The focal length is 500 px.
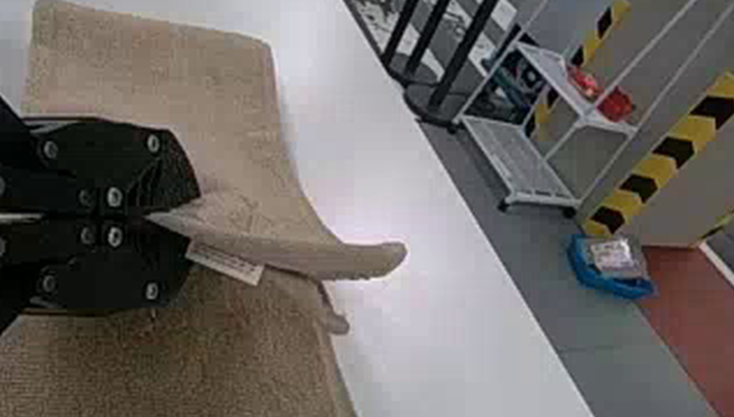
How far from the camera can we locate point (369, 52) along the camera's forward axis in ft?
2.040

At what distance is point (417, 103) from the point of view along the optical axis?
2392mm

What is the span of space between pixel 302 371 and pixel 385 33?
300.4cm

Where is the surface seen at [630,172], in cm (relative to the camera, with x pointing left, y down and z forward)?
(-105.8, -14.4, 200.0)

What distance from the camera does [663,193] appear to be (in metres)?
2.019

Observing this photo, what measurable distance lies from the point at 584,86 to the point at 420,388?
6.351ft

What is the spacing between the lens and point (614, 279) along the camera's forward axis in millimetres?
1881

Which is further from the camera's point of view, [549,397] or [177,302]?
[549,397]

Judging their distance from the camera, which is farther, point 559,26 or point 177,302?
point 559,26

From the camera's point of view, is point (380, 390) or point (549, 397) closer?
point (380, 390)

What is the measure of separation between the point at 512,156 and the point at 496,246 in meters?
0.571

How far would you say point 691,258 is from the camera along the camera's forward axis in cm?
241.3

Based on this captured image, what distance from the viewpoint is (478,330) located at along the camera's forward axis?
13.84 inches

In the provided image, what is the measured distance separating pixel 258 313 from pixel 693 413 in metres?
1.842

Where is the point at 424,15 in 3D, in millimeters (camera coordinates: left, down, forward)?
(-391, -1307, 3403)

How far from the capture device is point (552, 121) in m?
2.381

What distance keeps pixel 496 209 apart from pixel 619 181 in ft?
1.707

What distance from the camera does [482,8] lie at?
216.5cm

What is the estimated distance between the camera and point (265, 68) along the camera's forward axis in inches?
17.86

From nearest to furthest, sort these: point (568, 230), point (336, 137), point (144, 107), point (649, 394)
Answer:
point (144, 107) → point (336, 137) → point (649, 394) → point (568, 230)

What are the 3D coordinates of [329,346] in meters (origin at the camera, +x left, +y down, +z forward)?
(0.021, 0.079, 0.287)

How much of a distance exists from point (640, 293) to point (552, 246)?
1.175ft

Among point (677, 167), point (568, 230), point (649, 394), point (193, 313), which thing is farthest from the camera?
point (568, 230)
